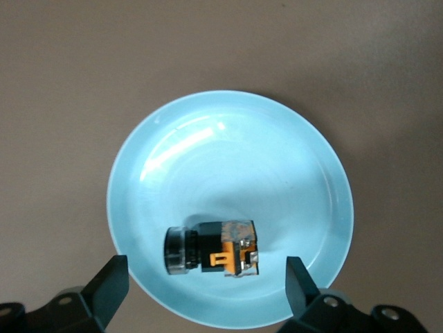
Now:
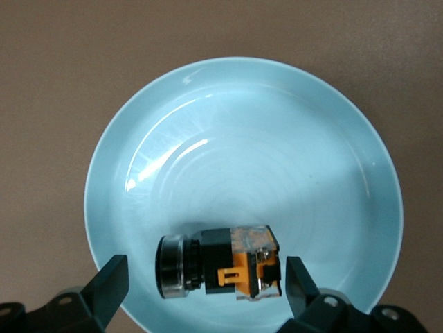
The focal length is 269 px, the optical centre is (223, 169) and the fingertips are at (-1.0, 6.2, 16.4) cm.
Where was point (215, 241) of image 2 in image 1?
[209, 232]
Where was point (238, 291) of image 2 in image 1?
[226, 270]
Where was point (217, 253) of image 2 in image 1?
[210, 241]
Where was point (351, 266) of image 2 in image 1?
[317, 251]
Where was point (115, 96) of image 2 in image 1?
[131, 113]
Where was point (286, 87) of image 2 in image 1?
[266, 112]
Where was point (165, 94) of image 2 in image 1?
[171, 115]
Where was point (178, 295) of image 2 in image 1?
[181, 273]
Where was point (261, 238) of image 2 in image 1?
[245, 230]
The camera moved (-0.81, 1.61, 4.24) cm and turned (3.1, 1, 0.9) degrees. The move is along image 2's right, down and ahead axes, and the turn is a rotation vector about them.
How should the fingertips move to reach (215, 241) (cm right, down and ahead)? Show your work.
Same point in image 1: (209, 232)
Lens distortion: small
With the camera's turn undone = (209, 232) rotated by (-3.1, -1, -0.9) degrees = (205, 248)
Shift in x = 205 - 215 = -10 px
Pixels from centre = 205 - 223 = -18 px
Depth = (focal length * move right - pixels from centre * move ahead) / shift = (269 * (-0.81) - (-18) * 4.24) / (-10) = (-217.89 - (-76.32)) / (-10) = -141.57 / (-10) = 14.2 cm
Right of the camera = (x - centre x) * depth / focal length = (215 - 223) * 14.2 / 269 = -0.4 cm
Down from the camera = (y - centre y) * depth / focal length = (241 - 169) * 14.2 / 269 = 3.8 cm
From the fingertips = (right, down, depth) - fingertips = (-0.4, 3.8, 14.2) - (-1.0, 6.2, 16.4) = (0.6, -2.4, -2.2) cm
Between the fingers? no
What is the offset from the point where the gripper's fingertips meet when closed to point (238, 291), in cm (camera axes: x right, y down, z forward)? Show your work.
Same point in image 1: (226, 270)
Lens distortion: small
With the camera's turn undone = (226, 270) rotated by (-3.1, -1, -0.9) degrees = (223, 287)
Shift in x = 223 - 238 = -15 px
Pixels from centre = 223 - 223 = 0 px
Depth = (focal length * move right - pixels from centre * move ahead) / shift = (269 * (-0.81) - 0 * 4.24) / (-15) = (-217.89 - 0) / (-15) = -217.89 / (-15) = 14.5 cm
Right of the camera = (x - centre x) * depth / focal length = (238 - 223) * 14.5 / 269 = 0.8 cm
Down from the camera = (y - centre y) * depth / focal length = (291 - 169) * 14.5 / 269 = 6.6 cm
From the fingertips = (right, down, depth) - fingertips = (0.8, 6.6, 14.5) - (-1.0, 6.2, 16.4) = (1.8, 0.4, -1.9) cm
Between the fingers? yes
